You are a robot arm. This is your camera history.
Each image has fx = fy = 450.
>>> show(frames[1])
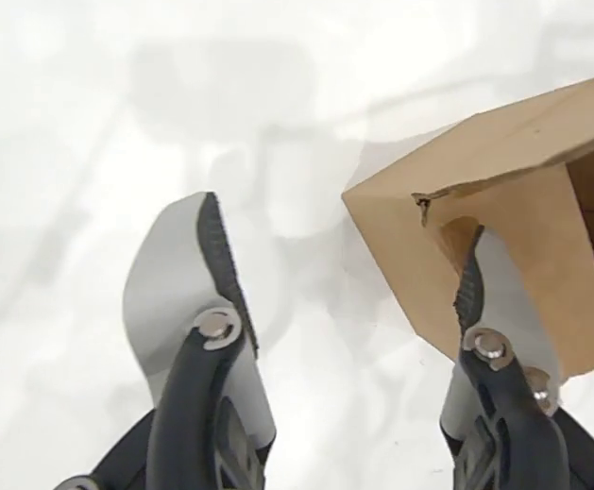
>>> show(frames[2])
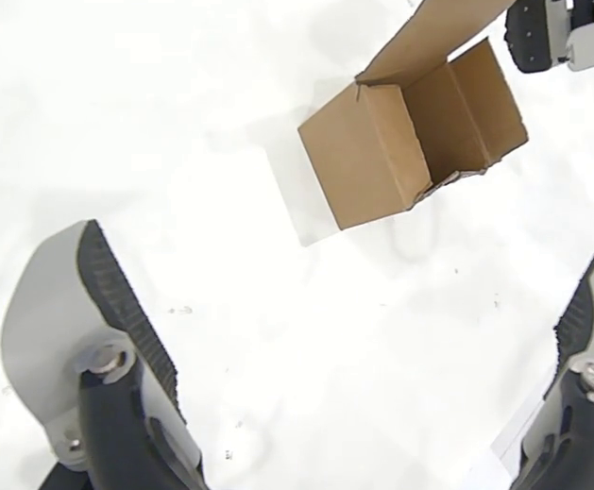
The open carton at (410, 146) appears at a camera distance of 290 millimeters.
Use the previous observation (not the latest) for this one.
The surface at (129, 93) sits 183 millimeters from the camera.
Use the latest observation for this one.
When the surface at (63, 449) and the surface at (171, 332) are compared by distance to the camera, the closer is the surface at (63, 449).
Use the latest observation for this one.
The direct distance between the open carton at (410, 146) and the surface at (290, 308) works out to 134 millimeters.
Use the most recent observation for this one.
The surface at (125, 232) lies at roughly 272 millimeters from the camera.
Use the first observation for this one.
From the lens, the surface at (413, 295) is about 178 millimeters away.
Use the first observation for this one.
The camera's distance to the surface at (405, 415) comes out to 220 millimeters.
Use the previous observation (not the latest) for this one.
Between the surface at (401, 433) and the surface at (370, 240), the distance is 102 millimeters.
